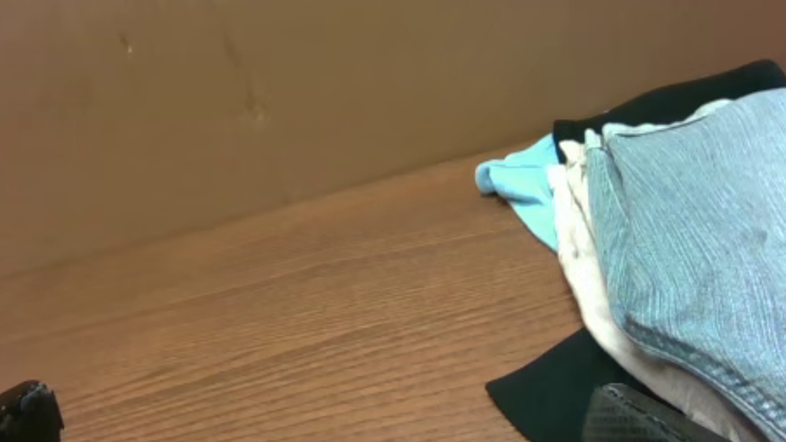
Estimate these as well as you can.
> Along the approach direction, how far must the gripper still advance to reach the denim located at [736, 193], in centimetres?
Still 21.5 centimeters.
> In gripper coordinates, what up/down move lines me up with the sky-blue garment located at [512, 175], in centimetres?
Move 11.0 centimeters down.
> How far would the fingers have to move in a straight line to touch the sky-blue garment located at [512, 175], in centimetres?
44.1 centimeters from the fingertips.
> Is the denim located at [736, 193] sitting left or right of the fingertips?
I'd say right.
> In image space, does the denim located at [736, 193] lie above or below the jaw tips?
The denim located at [736, 193] appears above the jaw tips in the photo.
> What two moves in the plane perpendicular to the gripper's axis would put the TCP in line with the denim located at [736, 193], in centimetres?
Move the gripper 22.9 centimeters right and 5.0 centimeters down.
